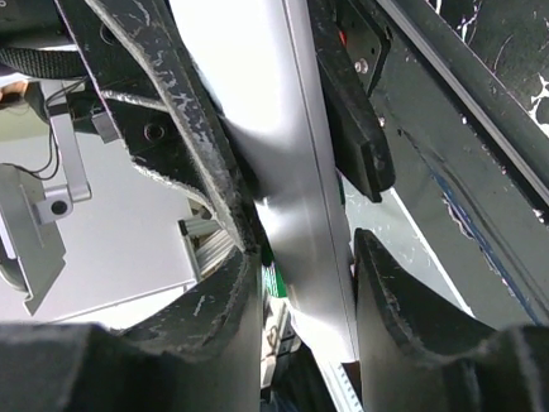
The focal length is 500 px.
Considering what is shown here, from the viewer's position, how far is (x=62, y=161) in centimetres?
80.5

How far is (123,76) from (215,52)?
0.210 feet

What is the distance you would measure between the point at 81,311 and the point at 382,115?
211.1 cm

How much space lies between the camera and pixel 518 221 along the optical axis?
0.32 m

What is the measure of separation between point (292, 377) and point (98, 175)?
5.983 ft

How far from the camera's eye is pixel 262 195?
0.351ft

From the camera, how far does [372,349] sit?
92mm

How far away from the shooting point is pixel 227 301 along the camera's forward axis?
9.1 cm

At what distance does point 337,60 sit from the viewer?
0.10 m

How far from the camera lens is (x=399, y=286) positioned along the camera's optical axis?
0.312 feet

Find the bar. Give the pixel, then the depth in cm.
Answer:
(259, 81), 8.6 cm

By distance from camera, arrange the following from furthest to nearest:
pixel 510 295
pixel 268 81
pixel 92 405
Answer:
pixel 510 295 → pixel 268 81 → pixel 92 405

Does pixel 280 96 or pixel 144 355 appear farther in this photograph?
pixel 280 96

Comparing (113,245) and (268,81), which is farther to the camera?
(113,245)

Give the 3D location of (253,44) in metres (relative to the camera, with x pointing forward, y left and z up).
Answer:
(0.081, 0.003, 0.027)

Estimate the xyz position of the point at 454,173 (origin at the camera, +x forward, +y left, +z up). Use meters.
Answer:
(0.372, -0.140, 0.025)

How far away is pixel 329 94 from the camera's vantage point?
94 millimetres
